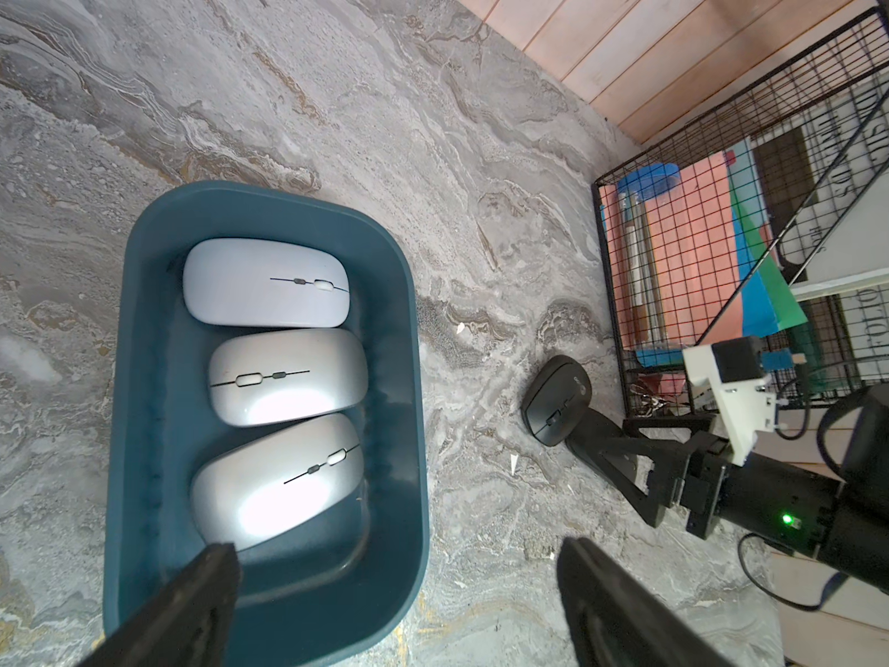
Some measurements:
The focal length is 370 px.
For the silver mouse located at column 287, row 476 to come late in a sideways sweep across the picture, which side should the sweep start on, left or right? right
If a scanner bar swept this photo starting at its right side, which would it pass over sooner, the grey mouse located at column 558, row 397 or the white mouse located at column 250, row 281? the grey mouse
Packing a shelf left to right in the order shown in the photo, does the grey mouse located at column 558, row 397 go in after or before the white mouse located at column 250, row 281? after
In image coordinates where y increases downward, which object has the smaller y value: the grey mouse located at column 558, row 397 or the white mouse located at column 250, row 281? the white mouse
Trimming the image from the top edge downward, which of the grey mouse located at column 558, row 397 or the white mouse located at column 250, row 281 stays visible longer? the grey mouse
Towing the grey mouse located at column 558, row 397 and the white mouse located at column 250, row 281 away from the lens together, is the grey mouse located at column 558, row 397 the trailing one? no
